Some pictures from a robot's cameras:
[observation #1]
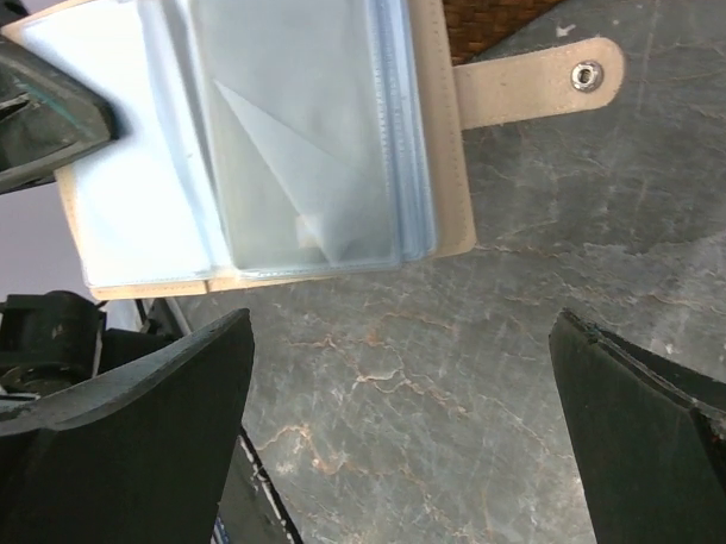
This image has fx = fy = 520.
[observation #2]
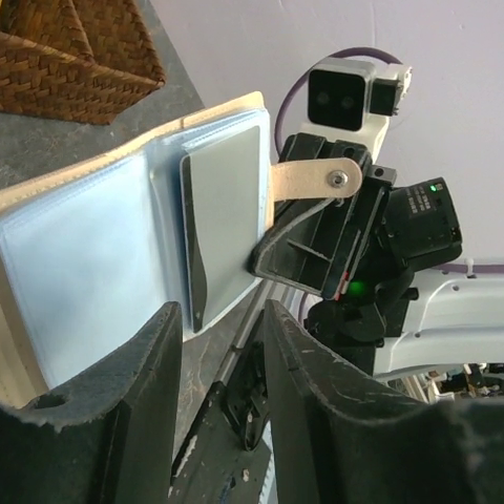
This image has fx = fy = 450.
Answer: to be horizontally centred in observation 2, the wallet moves right.
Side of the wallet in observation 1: left.
